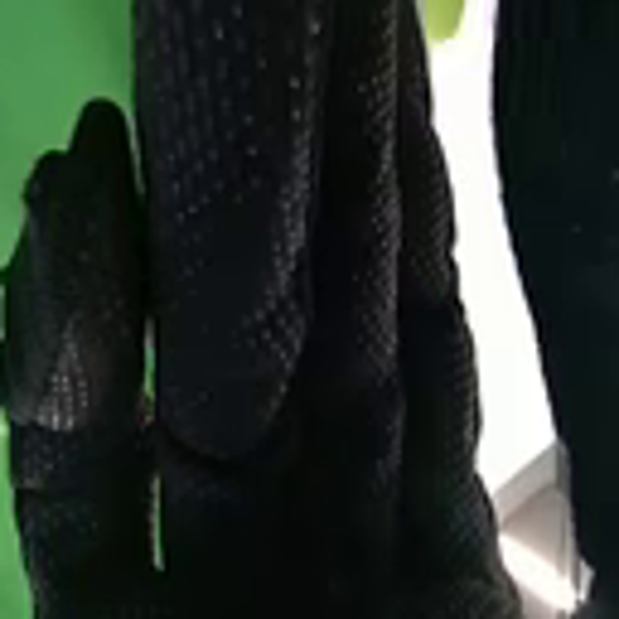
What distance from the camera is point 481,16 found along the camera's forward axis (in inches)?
114.66

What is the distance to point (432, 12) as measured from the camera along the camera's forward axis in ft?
9.133

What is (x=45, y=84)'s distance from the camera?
110.6 cm

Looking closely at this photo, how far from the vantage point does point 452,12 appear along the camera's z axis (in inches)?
110.52

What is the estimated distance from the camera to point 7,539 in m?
1.157

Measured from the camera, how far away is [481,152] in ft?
9.743

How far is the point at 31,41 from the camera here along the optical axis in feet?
3.549

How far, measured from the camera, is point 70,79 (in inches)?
44.56
